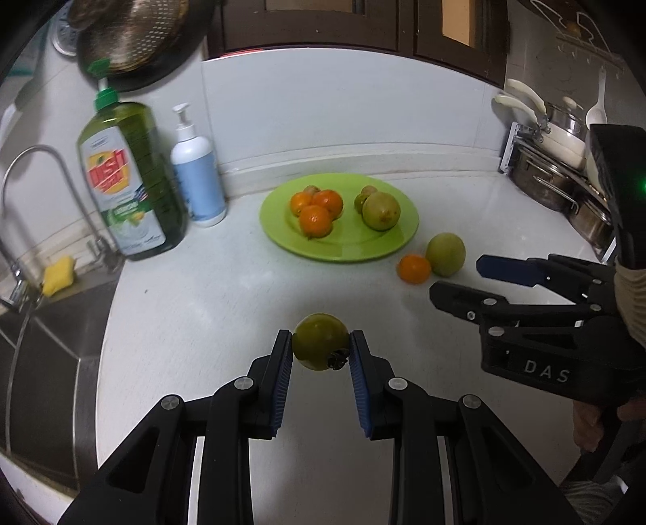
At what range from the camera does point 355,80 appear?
1.068 feet

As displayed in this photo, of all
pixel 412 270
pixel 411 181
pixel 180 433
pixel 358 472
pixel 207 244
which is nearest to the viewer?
pixel 180 433

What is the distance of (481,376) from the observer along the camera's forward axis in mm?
181

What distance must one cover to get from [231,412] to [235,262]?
0.816ft

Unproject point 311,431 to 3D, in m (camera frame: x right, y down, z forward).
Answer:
(-0.006, 0.120, 0.162)

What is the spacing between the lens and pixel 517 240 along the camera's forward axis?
323 mm

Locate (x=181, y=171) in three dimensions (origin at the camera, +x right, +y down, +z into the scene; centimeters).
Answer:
(-18.4, -13.6, 27.1)

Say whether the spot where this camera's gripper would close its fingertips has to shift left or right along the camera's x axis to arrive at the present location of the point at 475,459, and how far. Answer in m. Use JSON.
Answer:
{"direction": "right", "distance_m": 0.040}

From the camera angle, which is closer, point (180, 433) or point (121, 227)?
point (180, 433)

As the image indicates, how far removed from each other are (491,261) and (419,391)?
140mm

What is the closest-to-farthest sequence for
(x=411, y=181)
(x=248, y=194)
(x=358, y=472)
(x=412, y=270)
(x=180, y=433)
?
(x=180, y=433) < (x=358, y=472) < (x=412, y=270) < (x=248, y=194) < (x=411, y=181)

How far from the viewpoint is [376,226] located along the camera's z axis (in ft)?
0.997

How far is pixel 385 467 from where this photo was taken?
138 mm

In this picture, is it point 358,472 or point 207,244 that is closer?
point 358,472

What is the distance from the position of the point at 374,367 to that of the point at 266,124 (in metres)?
0.396

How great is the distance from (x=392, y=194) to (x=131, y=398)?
0.435 metres

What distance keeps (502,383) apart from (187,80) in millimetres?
547

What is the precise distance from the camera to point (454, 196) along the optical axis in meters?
0.410

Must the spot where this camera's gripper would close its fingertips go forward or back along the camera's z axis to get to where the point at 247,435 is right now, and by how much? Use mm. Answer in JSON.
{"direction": "back", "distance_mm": 69}

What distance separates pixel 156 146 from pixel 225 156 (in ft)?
0.449

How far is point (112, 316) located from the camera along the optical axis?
231 millimetres

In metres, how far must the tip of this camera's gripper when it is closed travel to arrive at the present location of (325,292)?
0.128

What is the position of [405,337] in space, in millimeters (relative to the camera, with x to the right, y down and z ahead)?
(80, 59, 217)

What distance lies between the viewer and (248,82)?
0.933 ft

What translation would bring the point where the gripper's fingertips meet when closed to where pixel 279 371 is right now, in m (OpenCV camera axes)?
(-0.015, 0.002, -0.044)

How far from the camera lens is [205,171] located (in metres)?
0.286

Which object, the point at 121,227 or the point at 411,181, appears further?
the point at 411,181
